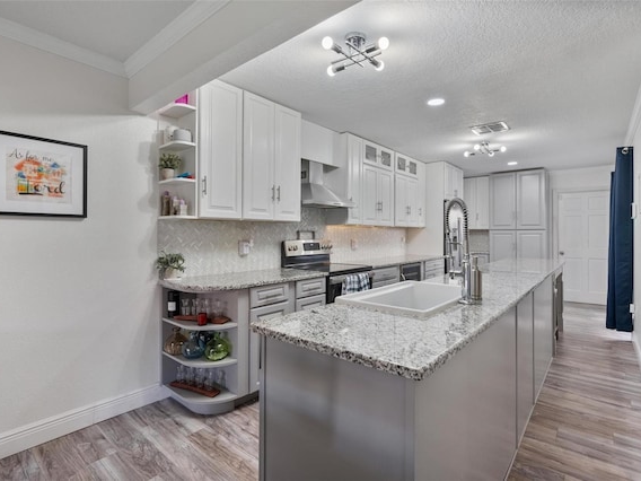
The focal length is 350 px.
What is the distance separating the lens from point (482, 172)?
6326 mm

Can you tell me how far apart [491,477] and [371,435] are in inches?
33.7

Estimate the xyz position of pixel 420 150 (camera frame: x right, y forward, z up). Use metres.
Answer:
(1.40, 4.89, 1.25)

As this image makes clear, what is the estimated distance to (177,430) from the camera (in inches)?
87.0

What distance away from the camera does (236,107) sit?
9.08 feet

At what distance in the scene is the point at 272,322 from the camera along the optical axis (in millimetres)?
1369

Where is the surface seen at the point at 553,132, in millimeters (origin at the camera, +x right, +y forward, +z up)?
(2613, 3894, 1209)

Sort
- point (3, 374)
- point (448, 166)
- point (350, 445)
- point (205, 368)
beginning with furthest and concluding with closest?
1. point (448, 166)
2. point (205, 368)
3. point (3, 374)
4. point (350, 445)

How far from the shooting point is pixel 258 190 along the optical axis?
9.67ft

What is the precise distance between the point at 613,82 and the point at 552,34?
42.1 inches

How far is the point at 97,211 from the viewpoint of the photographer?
232cm

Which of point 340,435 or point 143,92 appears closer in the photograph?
point 340,435

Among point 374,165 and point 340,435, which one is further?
point 374,165

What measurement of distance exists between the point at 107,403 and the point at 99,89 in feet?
6.81

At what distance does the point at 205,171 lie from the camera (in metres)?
2.56

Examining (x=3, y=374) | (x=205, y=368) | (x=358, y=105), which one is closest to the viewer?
(x=3, y=374)

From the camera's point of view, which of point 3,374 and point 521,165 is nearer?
point 3,374

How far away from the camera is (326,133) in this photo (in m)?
3.89

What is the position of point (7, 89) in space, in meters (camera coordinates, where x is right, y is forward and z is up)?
(-1.74, 1.99, 0.84)

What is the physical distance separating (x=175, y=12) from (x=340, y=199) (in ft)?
7.80

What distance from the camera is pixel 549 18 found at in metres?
1.87

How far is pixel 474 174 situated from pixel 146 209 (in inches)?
229

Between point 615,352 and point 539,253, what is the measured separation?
8.40 feet
